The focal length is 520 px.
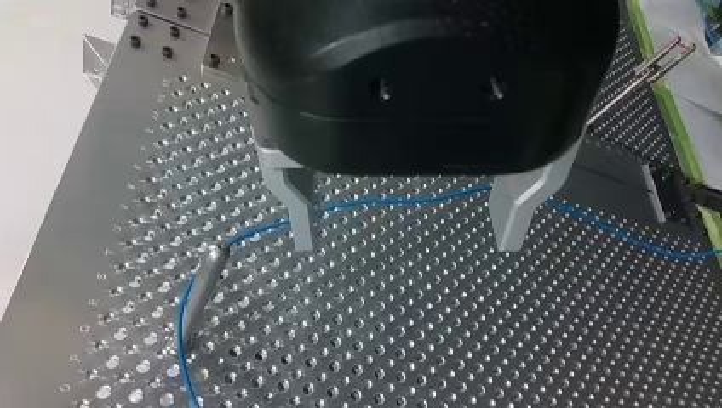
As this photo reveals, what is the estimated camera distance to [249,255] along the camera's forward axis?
436mm

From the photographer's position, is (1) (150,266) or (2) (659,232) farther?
(2) (659,232)

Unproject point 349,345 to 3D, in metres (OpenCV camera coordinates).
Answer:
(-0.014, 0.105, 0.432)

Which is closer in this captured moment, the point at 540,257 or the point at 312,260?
the point at 312,260

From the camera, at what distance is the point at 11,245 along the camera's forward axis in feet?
1.21

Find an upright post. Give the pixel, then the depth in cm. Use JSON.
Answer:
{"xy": [205, 284], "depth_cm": 28.0}

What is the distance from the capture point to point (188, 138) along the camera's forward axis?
464mm

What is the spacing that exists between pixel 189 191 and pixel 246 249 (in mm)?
69

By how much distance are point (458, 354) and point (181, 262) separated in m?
0.26

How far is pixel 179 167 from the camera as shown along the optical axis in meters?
0.45

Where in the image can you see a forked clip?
(668, 56)

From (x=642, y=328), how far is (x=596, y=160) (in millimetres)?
244

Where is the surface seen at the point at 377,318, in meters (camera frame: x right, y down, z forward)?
(0.009, 0.087, 0.455)

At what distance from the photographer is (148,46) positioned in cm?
49.6

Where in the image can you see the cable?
(416, 201)

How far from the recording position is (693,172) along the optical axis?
81.8 cm

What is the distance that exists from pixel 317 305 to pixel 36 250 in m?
0.21

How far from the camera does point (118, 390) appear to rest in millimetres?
348

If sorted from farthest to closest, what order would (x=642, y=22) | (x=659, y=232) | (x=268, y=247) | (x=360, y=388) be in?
(x=642, y=22) → (x=659, y=232) → (x=268, y=247) → (x=360, y=388)

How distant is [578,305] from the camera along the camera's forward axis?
0.57 m
